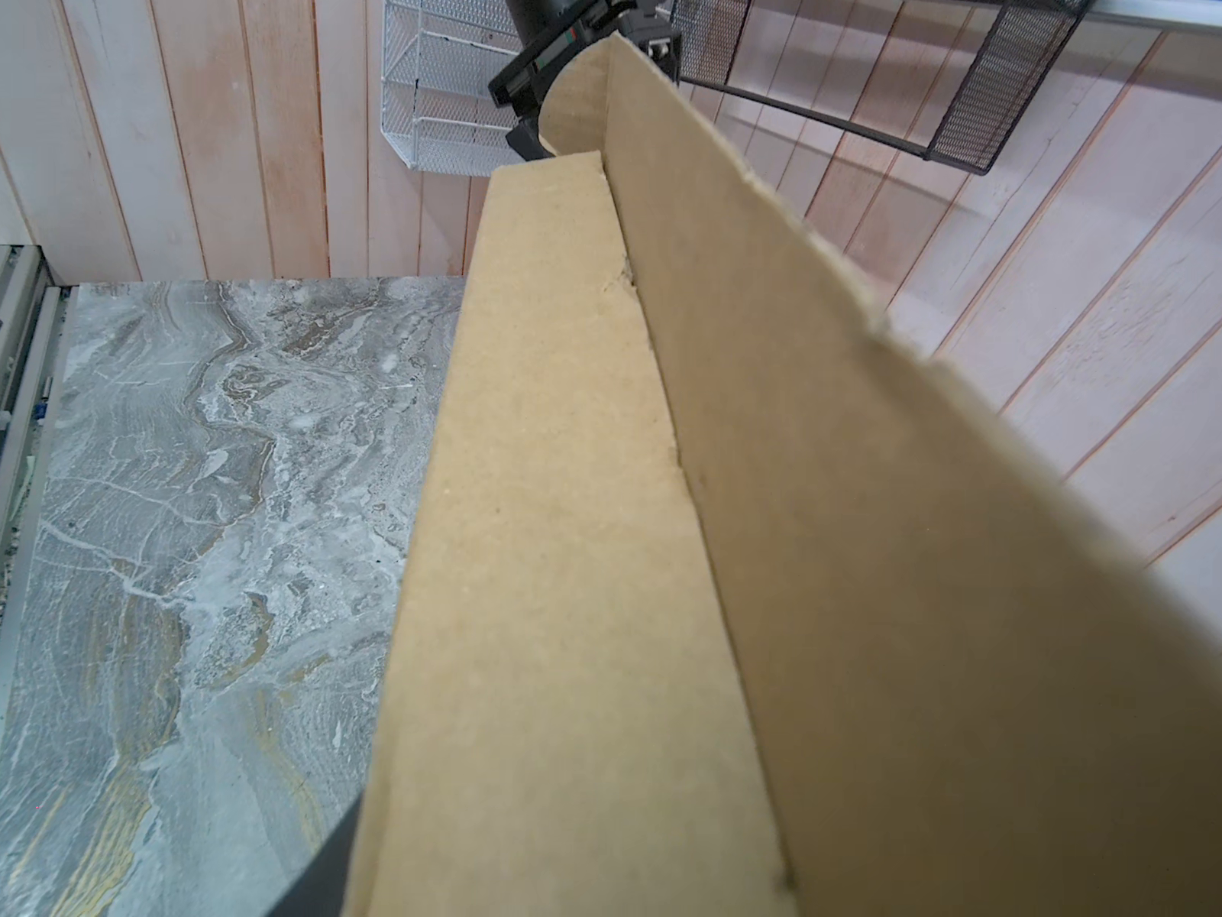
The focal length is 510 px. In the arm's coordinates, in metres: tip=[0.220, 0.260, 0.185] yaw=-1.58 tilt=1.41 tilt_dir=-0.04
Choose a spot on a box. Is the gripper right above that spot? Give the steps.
Box: pixel (539, 556)
Going straight down, the gripper lands at: (555, 741)
Gap right in the image ≈ -0.010 m
Gap up in the image ≈ 0.008 m
Image right, in the arm's axes = (cos(yaw), sin(yaw)) = (cos(-1.58), sin(-1.58)) = (-0.009, -1.000)
Image up, in the arm's axes = (-sin(yaw), cos(yaw)) = (1.000, -0.009)
Move = gap right × image right + gap up × image up = -0.010 × (-0.009, -1.000) + 0.008 × (1.000, -0.009) = (0.008, 0.010) m
New position = tip + move = (0.220, 0.260) + (0.008, 0.010) = (0.228, 0.270) m
Length of the move = √(0.008² + 0.010²) = 0.013 m
Lined up (within 0.02 m)? 0.013 < 0.02, so yes
